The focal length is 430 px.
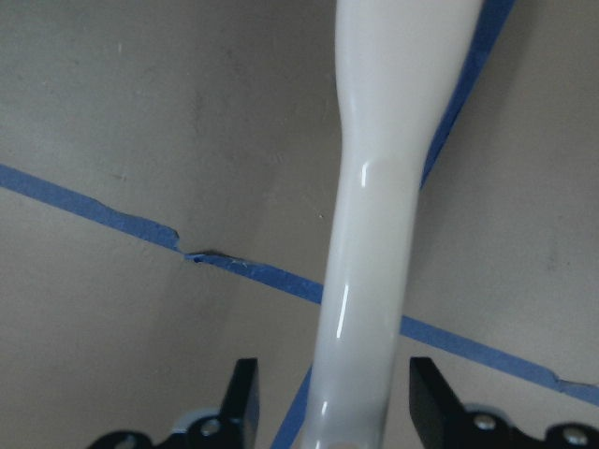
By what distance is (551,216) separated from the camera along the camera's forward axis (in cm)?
18.2

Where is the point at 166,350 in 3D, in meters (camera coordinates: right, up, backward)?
(-0.068, -0.063, -0.213)

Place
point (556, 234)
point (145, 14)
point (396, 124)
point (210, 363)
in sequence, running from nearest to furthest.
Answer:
point (396, 124) → point (145, 14) → point (556, 234) → point (210, 363)

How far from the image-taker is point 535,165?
174mm

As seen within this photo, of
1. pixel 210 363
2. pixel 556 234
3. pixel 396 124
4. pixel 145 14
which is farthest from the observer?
pixel 210 363

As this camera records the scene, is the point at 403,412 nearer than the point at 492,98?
No

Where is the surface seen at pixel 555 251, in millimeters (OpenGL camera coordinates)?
(109, -13, -187)

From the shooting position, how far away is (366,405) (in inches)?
5.19

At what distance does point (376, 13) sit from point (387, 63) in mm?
13

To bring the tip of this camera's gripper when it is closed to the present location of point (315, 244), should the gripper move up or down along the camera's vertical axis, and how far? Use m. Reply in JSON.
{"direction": "up", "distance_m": 0.050}

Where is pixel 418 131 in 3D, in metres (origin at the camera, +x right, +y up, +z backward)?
(0.032, 0.025, -0.122)

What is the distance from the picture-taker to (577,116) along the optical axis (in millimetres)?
167

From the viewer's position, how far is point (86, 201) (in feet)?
0.617

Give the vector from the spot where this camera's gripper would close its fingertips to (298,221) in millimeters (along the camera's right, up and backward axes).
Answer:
(-14, 60, -28)

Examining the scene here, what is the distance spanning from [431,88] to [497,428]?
9.0 centimetres

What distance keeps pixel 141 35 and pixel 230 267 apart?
10.1 cm

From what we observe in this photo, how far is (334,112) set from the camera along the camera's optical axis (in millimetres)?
172

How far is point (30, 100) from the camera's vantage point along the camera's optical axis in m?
0.175

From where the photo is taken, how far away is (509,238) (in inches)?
7.32

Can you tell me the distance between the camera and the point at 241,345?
210 millimetres

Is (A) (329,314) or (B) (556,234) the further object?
(B) (556,234)

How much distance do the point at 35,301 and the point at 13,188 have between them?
5.6cm

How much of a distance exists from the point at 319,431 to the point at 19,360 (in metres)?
0.172

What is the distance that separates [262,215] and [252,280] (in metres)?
0.032

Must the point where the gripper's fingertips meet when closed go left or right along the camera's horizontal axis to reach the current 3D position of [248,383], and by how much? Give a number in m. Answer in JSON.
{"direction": "left", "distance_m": 0.028}

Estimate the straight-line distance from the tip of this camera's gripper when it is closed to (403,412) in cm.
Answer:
8.0

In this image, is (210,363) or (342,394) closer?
(342,394)
